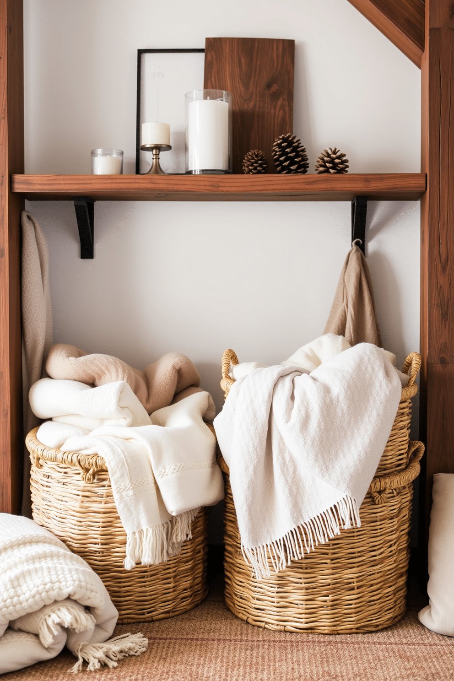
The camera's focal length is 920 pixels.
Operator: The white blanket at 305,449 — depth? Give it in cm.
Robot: 190
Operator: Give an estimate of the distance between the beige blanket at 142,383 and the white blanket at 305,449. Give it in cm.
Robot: 50
